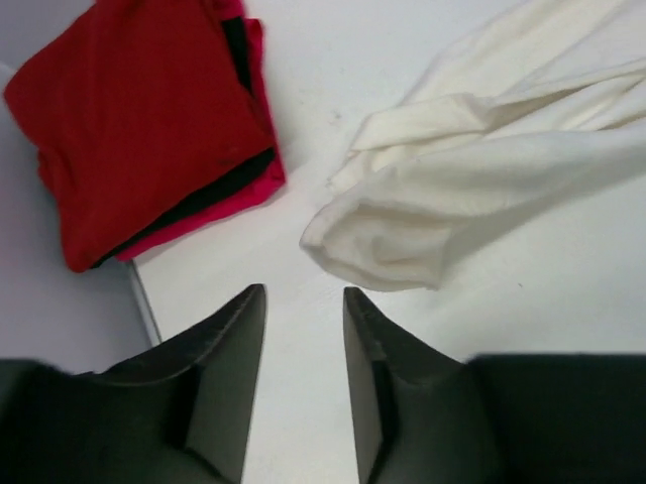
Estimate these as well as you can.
the cloth at (535, 101) lateral displacement (cm) = right 18.5
the cloth at (535, 101) distance along gripper axis (cm) = 22.0
